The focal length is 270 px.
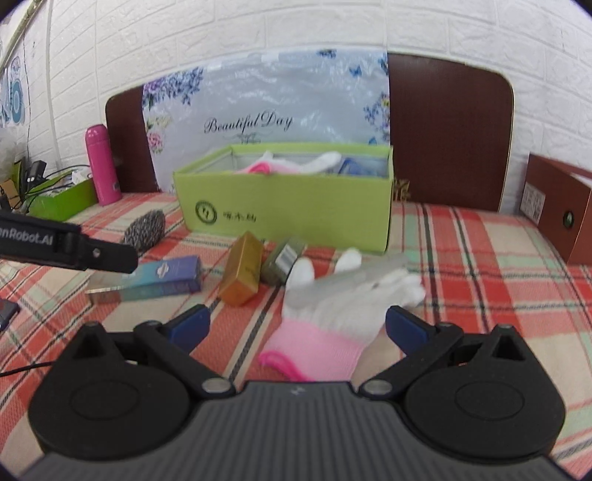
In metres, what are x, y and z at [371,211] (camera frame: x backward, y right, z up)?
(-0.277, 0.078, 0.029)

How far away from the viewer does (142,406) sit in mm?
43

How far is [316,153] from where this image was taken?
42.0cm

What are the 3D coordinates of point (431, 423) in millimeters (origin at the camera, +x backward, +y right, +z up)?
(-40, 27, -36)

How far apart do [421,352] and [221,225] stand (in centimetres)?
31.9

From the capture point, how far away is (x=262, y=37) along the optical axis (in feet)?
1.244

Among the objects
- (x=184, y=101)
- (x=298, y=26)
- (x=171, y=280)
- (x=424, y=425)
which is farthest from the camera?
(x=184, y=101)

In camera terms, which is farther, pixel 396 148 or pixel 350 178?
pixel 396 148

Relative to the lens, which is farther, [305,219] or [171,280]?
[305,219]

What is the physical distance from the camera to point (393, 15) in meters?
0.305

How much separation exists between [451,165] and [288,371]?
1.266ft

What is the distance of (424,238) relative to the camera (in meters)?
0.324

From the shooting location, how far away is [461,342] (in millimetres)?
76

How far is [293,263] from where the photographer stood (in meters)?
0.279

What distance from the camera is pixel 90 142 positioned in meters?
0.479

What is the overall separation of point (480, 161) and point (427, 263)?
0.226 meters

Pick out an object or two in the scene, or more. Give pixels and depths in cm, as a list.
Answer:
- steel scourer (146, 229): 32.9 cm
- gold box (243, 275): 23.5 cm
- blue carton (166, 275): 25.8 cm
- olive box (283, 261): 27.1 cm
- pink cuff (318, 349): 19.5 cm
- green open box (288, 207): 30.6 cm

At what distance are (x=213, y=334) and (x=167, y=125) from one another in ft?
1.479
